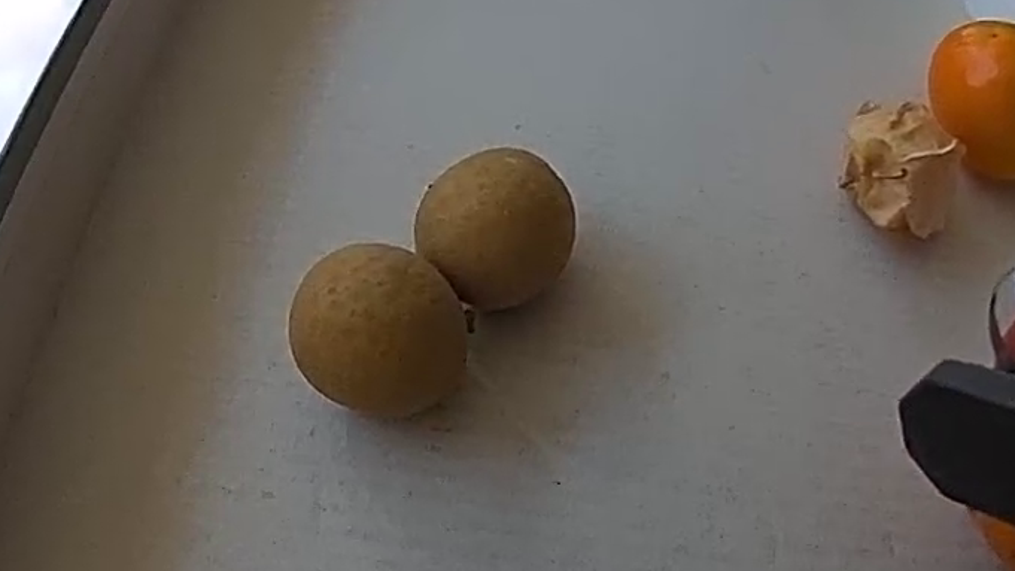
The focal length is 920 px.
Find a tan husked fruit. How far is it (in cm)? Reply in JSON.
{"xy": [379, 324], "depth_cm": 13.3}
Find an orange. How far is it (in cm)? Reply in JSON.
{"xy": [1000, 88], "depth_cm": 15.6}
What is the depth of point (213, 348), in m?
0.156
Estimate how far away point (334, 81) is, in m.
0.182
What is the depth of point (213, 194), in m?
0.169
